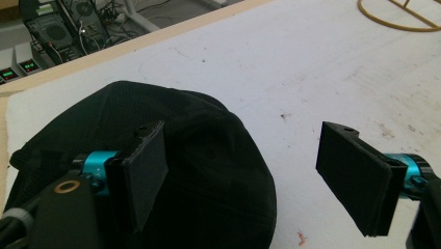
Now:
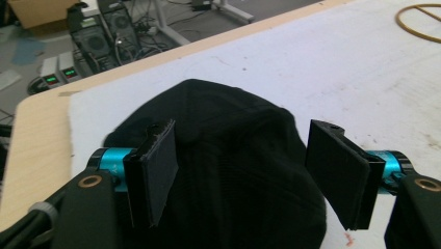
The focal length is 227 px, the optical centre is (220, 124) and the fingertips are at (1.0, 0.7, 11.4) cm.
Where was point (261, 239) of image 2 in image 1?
out of view
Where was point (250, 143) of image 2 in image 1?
[179, 154]
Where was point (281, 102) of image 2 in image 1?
[240, 95]
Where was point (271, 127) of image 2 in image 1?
[208, 132]
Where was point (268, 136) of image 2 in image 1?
[206, 142]
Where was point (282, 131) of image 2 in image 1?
[222, 135]
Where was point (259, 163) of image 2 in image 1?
[193, 174]
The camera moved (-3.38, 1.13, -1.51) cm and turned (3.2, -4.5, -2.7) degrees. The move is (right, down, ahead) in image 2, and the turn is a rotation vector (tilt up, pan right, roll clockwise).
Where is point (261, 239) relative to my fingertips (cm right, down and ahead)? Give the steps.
Match in image 1: out of view, so can't triangulate
Depth by eye ≈ 14.5 cm
Right of the camera = (x − centre x) × depth / focal length = (261 − 220) × 14.5 / 227 = 2.6 cm
Down from the camera = (y − centre y) × depth / focal length = (239 − 124) × 14.5 / 227 = 7.3 cm
From the fingertips = (right, down, depth) − fingertips = (2.6, 7.3, 14.5) − (1.0, 0.7, 11.4) = (1.6, 6.6, 3.1) cm
Between the fingers? no
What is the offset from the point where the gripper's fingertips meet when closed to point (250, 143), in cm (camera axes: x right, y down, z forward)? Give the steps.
Match in image 1: (179, 154)
Lens distortion: small
With the camera's turn undone = (179, 154) rotated by (-3.2, 4.5, 2.7) degrees = (195, 165)
Parallax in x = 195 − 250 = -55 px
Pixels from centre = 195 − 220 = -25 px
Depth = (focal length × move right − pixels from centre × move ahead) / parallax = (227 × (-3.38) − (-25) × (-1.51)) / (-55) = (-767.26 − 37.75) / (-55) = -805.01 / (-55) = 14.6 cm
Right of the camera = (x − centre x) × depth / focal length = (250 − 220) × 14.6 / 227 = 1.9 cm
Down from the camera = (y − centre y) × depth / focal length = (143 − 124) × 14.6 / 227 = 1.2 cm
From the fingertips = (right, down, depth) − fingertips = (1.9, 1.2, 14.6) − (1.0, 0.7, 11.4) = (0.9, 0.5, 3.2) cm
Between the fingers? no
